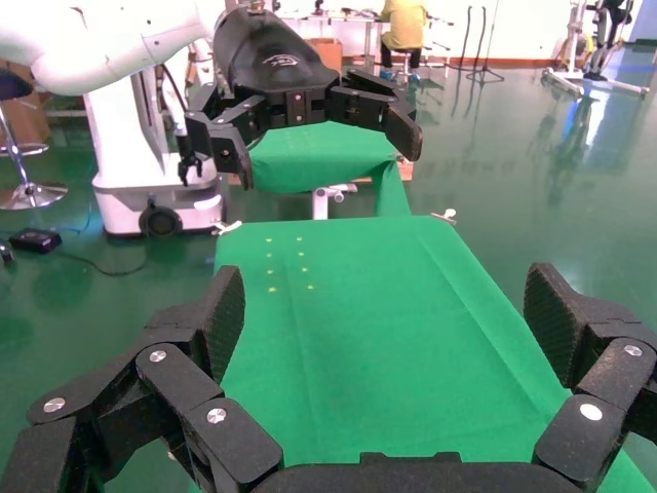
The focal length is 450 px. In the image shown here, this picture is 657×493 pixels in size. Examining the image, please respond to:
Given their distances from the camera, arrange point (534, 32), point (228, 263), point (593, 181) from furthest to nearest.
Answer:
point (534, 32) > point (593, 181) > point (228, 263)

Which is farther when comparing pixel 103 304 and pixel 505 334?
pixel 103 304

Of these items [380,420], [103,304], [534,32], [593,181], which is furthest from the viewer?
[534,32]

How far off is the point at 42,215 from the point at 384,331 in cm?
189.3

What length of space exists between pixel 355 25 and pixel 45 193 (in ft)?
10.048

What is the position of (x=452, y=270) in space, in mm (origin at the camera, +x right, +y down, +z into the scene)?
(260, 51, 924)

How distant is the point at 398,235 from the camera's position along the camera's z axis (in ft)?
3.401

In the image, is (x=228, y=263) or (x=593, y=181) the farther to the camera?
(x=593, y=181)

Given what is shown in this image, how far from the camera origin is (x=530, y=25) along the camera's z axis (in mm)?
4423

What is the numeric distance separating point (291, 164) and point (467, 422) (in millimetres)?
901

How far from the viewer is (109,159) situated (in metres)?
1.692

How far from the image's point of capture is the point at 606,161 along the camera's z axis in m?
2.608

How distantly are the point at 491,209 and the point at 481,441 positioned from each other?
5.769 feet

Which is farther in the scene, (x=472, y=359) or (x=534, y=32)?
(x=534, y=32)

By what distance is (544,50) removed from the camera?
14.968 ft

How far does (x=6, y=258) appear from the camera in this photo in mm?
1757

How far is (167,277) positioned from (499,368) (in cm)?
128.4

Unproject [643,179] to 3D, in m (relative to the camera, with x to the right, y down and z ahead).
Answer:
(1.778, -0.380, 2.405)

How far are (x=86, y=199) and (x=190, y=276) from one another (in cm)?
89.0

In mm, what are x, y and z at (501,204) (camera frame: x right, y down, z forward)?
(880, -211, 2222)

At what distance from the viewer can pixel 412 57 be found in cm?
418.8

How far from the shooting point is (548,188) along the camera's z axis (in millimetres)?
2354

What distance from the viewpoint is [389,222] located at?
1.092m
